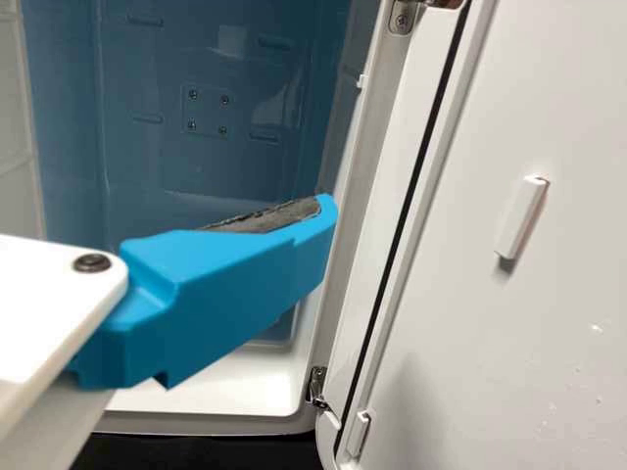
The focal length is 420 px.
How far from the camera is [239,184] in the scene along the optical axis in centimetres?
46.1

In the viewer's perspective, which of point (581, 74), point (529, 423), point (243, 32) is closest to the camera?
point (581, 74)

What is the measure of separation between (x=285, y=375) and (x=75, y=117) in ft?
0.93

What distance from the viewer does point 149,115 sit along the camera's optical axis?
417mm

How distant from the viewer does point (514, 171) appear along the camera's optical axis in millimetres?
171

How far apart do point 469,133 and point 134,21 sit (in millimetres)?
331

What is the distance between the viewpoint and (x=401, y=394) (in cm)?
24.3

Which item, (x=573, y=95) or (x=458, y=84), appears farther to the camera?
(x=458, y=84)

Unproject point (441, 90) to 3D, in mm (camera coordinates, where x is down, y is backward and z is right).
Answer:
(-65, -192, 59)

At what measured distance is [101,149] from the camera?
1.372 ft

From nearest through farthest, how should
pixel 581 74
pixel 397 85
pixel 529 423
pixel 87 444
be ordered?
1. pixel 581 74
2. pixel 529 423
3. pixel 397 85
4. pixel 87 444

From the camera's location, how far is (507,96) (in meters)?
0.17

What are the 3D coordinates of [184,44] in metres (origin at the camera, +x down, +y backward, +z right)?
(-0.177, -0.396, -0.115)

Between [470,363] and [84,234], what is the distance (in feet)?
1.22

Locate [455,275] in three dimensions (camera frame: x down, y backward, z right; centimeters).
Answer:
(1.9, -20.1, 6.8)

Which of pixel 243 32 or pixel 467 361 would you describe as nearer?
pixel 467 361

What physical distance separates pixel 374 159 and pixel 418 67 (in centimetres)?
5.4

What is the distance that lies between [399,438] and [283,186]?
11.46 inches

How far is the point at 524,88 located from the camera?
0.16 meters

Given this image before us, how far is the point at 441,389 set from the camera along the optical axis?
21.6 cm

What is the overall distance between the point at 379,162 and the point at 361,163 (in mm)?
12

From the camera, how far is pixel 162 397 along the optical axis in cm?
33.1

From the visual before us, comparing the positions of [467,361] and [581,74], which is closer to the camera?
[581,74]
